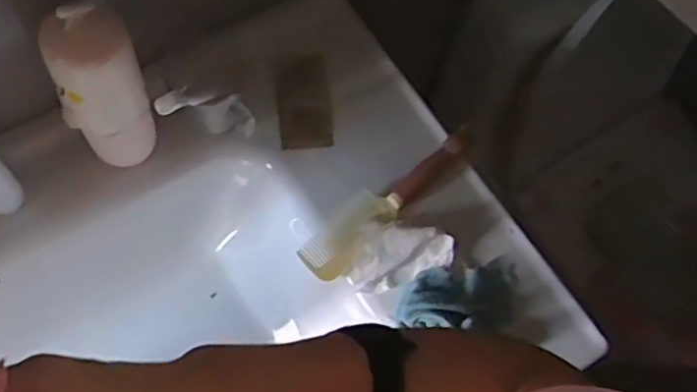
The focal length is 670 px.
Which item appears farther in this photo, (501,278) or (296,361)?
(501,278)

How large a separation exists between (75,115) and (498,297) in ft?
1.39

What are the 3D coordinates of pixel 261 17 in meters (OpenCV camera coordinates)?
(-0.094, -0.193, 0.720)

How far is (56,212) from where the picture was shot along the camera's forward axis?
677mm

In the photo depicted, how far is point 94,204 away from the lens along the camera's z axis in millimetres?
688

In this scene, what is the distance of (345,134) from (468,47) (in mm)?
340

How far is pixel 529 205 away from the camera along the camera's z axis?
1.11 m

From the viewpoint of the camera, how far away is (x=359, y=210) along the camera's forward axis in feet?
2.20

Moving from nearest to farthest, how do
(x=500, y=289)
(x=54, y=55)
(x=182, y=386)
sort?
(x=182, y=386)
(x=54, y=55)
(x=500, y=289)

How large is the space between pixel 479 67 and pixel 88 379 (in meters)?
0.81

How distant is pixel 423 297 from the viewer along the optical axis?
61.5 cm

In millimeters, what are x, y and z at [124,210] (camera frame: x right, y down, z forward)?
(-239, 16, 696)

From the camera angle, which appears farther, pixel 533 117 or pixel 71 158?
pixel 533 117

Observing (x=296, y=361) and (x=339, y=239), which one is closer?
(x=296, y=361)

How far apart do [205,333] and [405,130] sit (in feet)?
1.03

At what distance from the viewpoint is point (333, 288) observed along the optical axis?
27.70 inches

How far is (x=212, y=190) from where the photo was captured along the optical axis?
0.70m

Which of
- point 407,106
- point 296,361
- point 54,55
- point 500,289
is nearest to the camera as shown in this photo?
point 296,361

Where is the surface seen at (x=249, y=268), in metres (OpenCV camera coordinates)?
(-0.108, 0.079, 0.717)

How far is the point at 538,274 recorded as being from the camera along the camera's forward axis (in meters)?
0.67

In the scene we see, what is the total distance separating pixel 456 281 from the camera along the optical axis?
628mm

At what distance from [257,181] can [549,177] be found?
53.9 centimetres

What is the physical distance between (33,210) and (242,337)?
259 millimetres
